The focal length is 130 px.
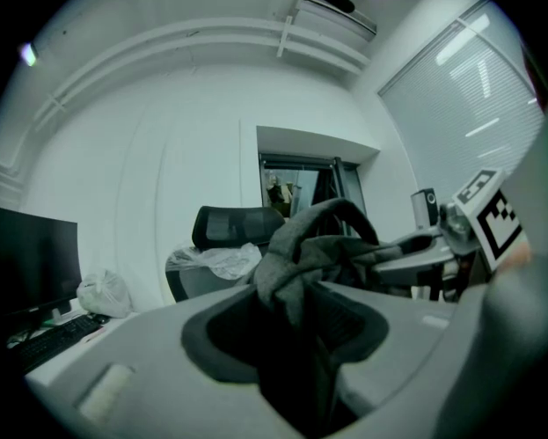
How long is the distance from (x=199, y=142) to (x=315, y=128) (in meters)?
0.84

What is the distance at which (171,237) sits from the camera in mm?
604

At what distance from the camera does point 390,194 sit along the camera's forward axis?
104.4cm

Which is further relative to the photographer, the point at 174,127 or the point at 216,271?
the point at 174,127

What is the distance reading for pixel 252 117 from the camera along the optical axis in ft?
2.60

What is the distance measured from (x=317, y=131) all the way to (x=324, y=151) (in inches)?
11.20

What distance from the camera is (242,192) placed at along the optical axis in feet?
2.27

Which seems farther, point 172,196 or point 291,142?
point 291,142

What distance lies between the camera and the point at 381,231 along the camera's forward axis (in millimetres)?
1181

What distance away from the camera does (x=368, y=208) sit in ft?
4.37

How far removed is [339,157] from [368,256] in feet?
4.54

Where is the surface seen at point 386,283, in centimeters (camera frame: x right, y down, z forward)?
(12.9, 7.5, 11.6)

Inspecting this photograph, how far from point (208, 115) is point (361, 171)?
1.63 meters

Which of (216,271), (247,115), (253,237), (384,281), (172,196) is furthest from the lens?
(247,115)

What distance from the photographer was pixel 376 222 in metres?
1.23

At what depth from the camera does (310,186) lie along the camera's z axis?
1630 mm

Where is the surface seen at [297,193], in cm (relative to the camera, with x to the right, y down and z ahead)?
(37.1, -41.5, 203.1)

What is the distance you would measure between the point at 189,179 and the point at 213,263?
527mm

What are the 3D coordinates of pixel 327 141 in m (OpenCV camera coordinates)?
(0.452, -0.667, 0.981)

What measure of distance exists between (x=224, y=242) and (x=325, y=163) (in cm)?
120.3

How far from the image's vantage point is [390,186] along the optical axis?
102.9 centimetres

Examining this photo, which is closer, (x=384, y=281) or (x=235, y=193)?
(x=384, y=281)

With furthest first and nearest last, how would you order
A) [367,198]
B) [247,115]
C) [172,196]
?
[367,198], [247,115], [172,196]
